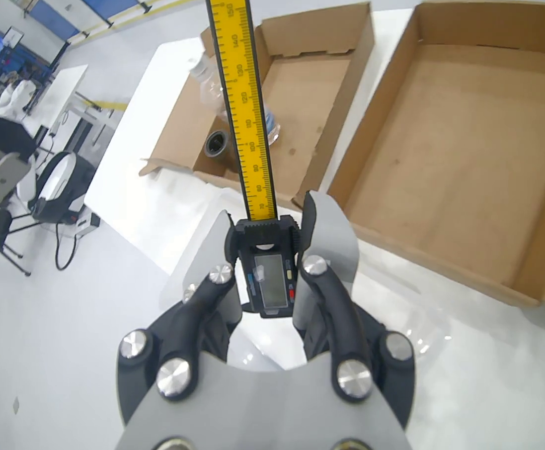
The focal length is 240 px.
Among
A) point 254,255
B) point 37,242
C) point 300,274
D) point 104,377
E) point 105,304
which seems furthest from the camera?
point 37,242

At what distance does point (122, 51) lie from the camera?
10.553ft

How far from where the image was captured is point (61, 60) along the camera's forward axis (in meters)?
4.921

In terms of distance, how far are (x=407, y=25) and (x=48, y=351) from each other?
309.1 cm

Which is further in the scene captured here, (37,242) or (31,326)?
(37,242)

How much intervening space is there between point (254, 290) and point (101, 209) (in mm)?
745

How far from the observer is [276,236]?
113 mm

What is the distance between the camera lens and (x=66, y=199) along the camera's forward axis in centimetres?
208.8

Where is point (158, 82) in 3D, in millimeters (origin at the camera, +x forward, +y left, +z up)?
(698, 352, 441)

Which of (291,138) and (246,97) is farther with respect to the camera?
(291,138)

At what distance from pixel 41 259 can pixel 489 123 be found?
3.620 metres

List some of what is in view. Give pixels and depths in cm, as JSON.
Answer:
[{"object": "digital caliper", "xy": [237, 89], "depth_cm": 8.9}]

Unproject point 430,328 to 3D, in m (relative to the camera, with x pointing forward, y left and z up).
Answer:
(0.263, -0.176, -0.115)

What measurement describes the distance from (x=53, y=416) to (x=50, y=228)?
6.163ft

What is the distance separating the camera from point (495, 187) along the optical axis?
260 mm

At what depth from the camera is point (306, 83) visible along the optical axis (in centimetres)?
42.1

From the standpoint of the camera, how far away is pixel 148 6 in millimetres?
3283

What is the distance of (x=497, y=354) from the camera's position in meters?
0.230
